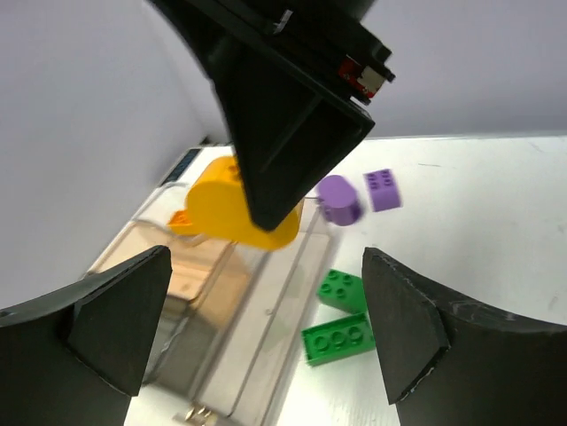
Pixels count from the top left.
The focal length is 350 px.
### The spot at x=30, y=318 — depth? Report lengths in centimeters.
Estimated at 7.1 centimeters.

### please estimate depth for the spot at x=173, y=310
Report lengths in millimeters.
Around 354 millimeters.

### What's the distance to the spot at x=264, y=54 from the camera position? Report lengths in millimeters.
Its depth is about 124 millimeters.

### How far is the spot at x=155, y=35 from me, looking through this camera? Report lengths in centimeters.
58.8 centimeters or so.

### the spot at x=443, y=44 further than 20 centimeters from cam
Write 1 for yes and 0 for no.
1

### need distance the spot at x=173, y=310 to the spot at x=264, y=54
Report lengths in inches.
Estimated: 11.6 inches.

